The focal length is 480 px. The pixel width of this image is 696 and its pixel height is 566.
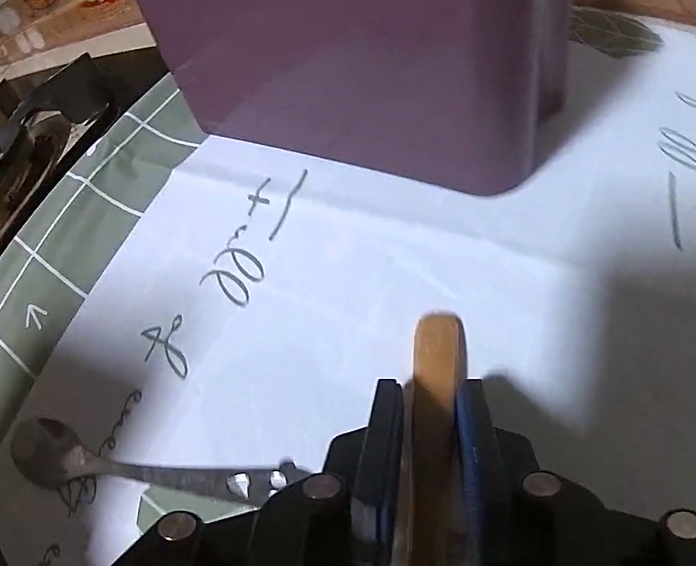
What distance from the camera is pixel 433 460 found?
114 millimetres

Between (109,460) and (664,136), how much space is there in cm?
25.2

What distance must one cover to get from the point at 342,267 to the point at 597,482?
0.107 m

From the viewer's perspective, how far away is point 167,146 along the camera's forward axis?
0.243m

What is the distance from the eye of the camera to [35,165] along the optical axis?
28.8 centimetres

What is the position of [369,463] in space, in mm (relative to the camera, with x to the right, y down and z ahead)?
(3, 34, 86)

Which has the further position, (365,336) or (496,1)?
(365,336)

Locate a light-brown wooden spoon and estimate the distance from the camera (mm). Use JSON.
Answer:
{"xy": [436, 367], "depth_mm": 129}

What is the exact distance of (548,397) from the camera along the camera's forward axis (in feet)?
0.395

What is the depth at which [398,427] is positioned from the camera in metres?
0.099

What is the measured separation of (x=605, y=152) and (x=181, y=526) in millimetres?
183

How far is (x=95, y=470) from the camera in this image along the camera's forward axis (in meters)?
0.149

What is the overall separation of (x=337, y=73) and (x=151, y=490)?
0.154 meters

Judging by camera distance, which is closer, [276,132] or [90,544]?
[90,544]

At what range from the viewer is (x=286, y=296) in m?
0.166

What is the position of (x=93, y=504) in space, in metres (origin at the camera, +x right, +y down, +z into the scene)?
(-0.096, 0.079, 0.142)

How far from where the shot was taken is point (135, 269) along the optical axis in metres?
0.199

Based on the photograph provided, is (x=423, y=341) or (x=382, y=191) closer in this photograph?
(x=423, y=341)
